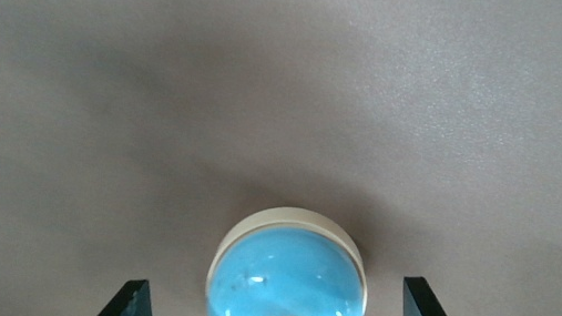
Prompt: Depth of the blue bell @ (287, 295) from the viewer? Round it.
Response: 14cm

